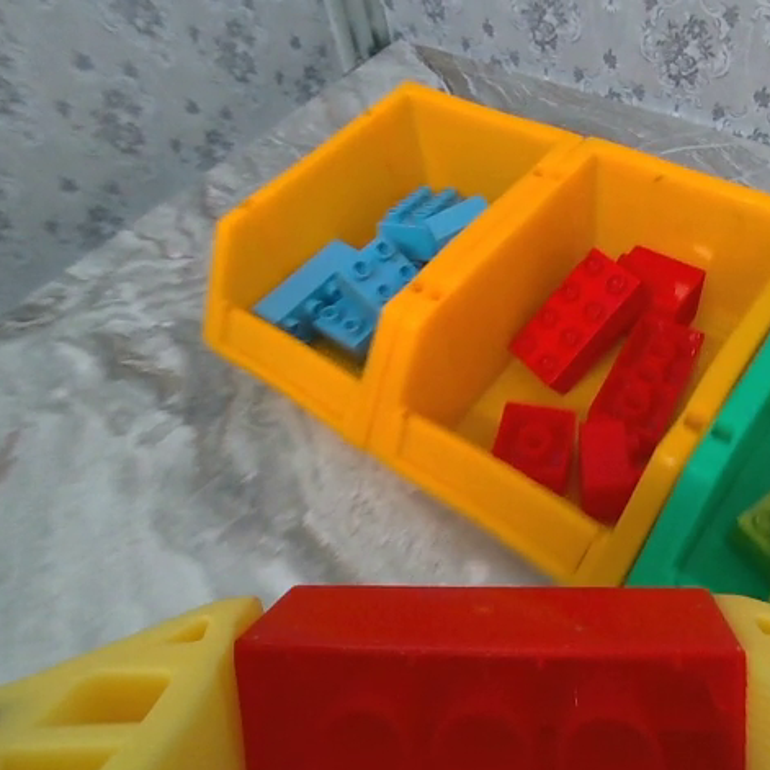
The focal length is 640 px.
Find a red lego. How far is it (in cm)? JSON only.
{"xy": [399, 685], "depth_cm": 7.3}
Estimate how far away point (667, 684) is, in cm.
6.9
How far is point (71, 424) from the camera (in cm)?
34.8
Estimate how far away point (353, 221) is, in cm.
36.7
